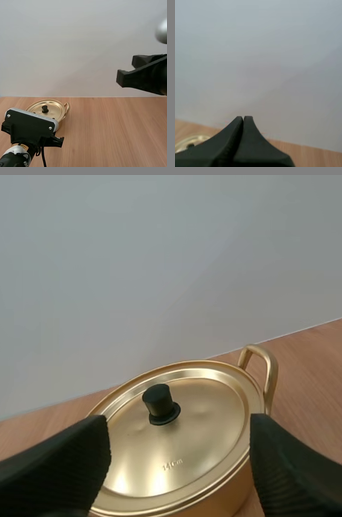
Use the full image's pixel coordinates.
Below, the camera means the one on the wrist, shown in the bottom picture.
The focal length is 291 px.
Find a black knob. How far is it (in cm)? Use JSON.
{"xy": [160, 403], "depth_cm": 22.8}
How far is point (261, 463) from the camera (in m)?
0.097
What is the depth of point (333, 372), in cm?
34.7
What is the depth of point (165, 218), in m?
0.349
